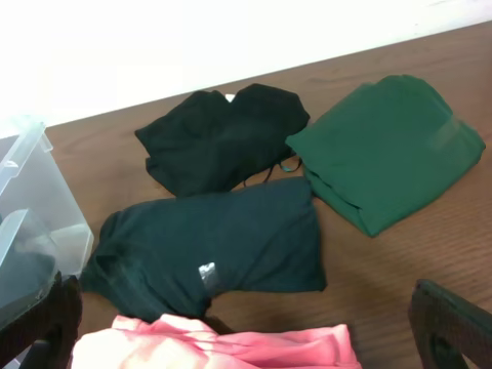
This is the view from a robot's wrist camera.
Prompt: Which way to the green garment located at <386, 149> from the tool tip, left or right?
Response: right

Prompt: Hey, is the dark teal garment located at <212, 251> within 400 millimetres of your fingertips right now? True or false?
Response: true

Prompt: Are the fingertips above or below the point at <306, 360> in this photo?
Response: above

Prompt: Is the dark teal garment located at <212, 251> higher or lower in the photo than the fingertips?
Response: higher

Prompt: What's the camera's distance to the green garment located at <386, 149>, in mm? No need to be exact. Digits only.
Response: 305

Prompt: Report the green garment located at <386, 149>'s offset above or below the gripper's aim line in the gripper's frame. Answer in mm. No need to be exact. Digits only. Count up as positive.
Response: -27

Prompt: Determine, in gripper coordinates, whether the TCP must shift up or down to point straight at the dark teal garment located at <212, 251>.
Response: down

